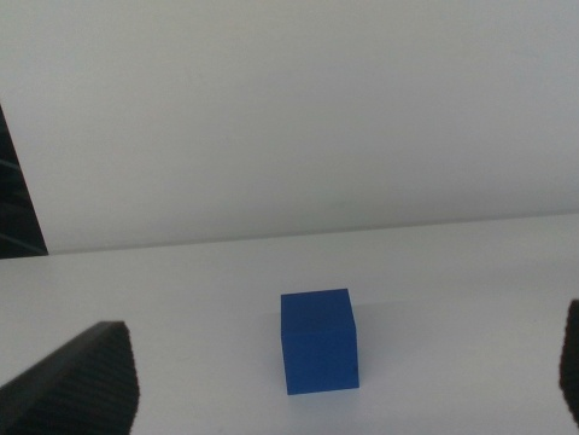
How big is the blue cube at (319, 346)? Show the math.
Real size ≈ 6.8 cm
Endpoints: (314, 291), (324, 391)
Size in the image = sqrt((324 - 314)^2 + (391 - 291)^2) = 100 px
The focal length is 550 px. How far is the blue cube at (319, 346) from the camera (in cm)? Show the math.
Depth = focal length * real size / size in the image = 550 * 6.8 / 100 = 37.4 cm
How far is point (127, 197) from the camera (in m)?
0.601
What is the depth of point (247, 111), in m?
0.572
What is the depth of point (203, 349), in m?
0.424
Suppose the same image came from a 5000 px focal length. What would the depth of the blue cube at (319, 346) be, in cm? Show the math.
Depth = focal length * real size / size in the image = 5000 * 6.8 / 100 = 340.0 cm
